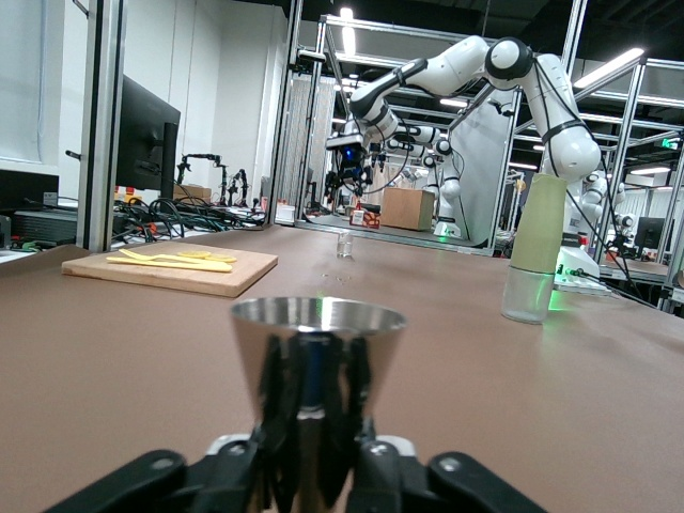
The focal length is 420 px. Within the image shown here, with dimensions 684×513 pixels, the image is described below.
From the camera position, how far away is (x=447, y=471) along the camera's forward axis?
0.10 meters

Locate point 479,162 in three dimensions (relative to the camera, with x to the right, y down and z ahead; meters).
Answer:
(0.992, -0.729, 3.072)

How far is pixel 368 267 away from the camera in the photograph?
100.3cm

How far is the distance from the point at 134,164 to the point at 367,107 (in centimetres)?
75.1

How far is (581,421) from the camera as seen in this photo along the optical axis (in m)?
0.34

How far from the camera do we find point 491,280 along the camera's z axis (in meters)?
1.10

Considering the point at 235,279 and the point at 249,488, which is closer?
the point at 249,488

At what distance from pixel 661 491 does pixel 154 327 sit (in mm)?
425

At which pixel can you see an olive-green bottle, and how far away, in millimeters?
(537,244), 638 millimeters

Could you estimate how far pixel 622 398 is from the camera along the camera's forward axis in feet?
1.30

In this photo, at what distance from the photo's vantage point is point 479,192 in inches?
116.32

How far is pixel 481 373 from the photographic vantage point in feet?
1.34

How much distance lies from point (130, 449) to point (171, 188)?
133.3 centimetres

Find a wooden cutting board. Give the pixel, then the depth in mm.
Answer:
(170,274), 573 mm

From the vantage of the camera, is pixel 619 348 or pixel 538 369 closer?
pixel 538 369

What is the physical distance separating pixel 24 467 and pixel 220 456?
15.7 cm

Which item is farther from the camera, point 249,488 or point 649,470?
point 649,470

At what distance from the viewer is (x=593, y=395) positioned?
1.289 feet

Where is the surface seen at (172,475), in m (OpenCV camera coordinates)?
(-0.045, 0.055, 0.106)
